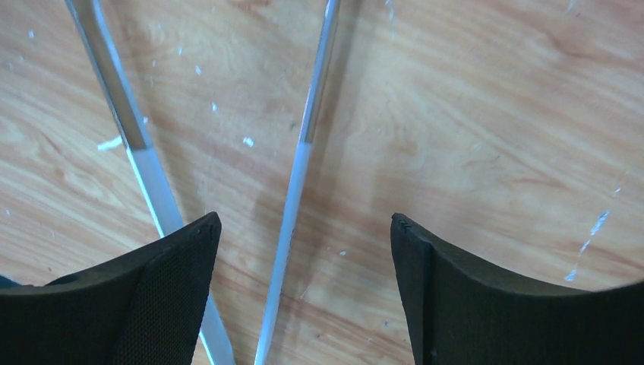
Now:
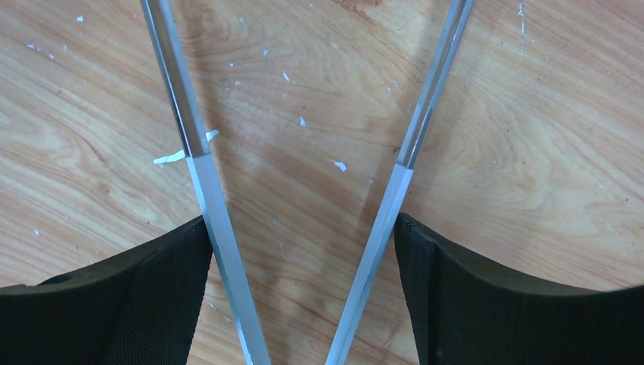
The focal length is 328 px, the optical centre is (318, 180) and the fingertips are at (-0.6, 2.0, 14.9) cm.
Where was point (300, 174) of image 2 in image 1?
[216, 151]
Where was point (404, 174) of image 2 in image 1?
[305, 148]
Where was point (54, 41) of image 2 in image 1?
[12, 53]
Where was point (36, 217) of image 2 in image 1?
[7, 199]
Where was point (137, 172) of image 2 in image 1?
[85, 157]
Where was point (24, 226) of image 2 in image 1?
out of view
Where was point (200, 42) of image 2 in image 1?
[128, 46]
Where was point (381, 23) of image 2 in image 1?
[272, 19]
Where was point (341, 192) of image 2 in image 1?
[251, 164]
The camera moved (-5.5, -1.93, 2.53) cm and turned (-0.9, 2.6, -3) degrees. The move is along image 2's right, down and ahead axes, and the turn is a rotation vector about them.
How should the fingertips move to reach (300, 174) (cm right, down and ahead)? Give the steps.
Match in image 1: (216, 151)
Lens distortion: small
With the camera's turn undone = (216, 151) rotated by (0.9, -2.6, 3) degrees = (201, 140)
Parallax in x = 201 - 300 = -99 px
Pixels from centre = 201 - 318 = -117 px
Depth = (focal length * move right - pixels from centre * move ahead) / parallax = (328 * (-5.5) - (-117) * 2.53) / (-99) = (-1804 - (-296.01)) / (-99) = -1507.99 / (-99) = 15.2 cm
Right of the camera = (x - centre x) * depth / focal length = (300 - 318) * 15.2 / 328 = -0.8 cm
Down from the camera = (y - centre y) * depth / focal length = (174 - 180) * 15.2 / 328 = -0.3 cm
From the fingertips = (right, down, depth) - fingertips = (-0.8, -0.3, 15.2) - (-0.6, 2.0, 14.9) = (-0.2, -2.3, 0.3) cm
Between the fingers? no
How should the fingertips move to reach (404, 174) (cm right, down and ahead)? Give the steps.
Match in image 1: (305, 148)
Lens distortion: small
With the camera's turn undone = (305, 148) rotated by (0.9, -2.6, 3) degrees = (292, 142)
Parallax in x = 292 - 404 = -112 px
Pixels from centre = 292 - 318 = -26 px
Depth = (focal length * move right - pixels from centre * move ahead) / parallax = (328 * (-5.5) - (-26) * 2.53) / (-112) = (-1804 - (-65.78)) / (-112) = -1738.22 / (-112) = 15.5 cm
Right of the camera = (x - centre x) * depth / focal length = (404 - 318) * 15.5 / 328 = 4.1 cm
Down from the camera = (y - centre y) * depth / focal length = (174 - 180) * 15.5 / 328 = -0.3 cm
From the fingertips = (right, down, depth) - fingertips = (4.1, -0.3, 15.5) - (-0.6, 2.0, 14.9) = (4.7, -2.3, 0.6) cm
Between the fingers? no
